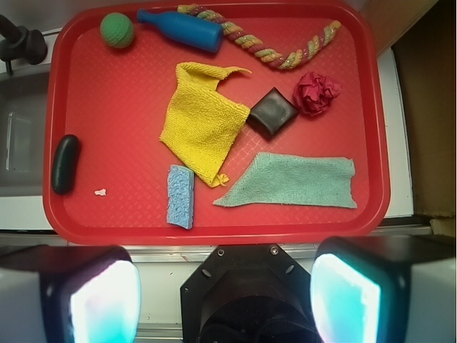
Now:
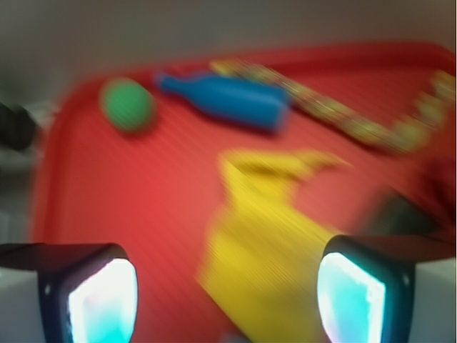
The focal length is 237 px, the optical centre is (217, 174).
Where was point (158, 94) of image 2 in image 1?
[137, 23]
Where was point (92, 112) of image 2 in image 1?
[89, 34]
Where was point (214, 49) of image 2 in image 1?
out of view
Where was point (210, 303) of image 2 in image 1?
[166, 152]
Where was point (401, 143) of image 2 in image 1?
[288, 64]
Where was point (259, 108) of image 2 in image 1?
[201, 35]
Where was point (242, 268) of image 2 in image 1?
[184, 125]
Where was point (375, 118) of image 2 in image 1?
[277, 49]
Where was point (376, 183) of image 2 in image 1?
[270, 87]
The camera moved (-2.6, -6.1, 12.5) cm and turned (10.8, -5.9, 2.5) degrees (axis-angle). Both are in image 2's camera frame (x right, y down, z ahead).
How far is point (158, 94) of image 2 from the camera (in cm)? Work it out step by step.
Match in image 1: (137, 23)
Lens distortion: too large to triangulate
Estimated depth ≈ 21.4 cm
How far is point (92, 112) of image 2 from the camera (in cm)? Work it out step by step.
Match in image 1: (89, 34)
Lens distortion: too large to triangulate
Estimated depth ≈ 22.0 cm
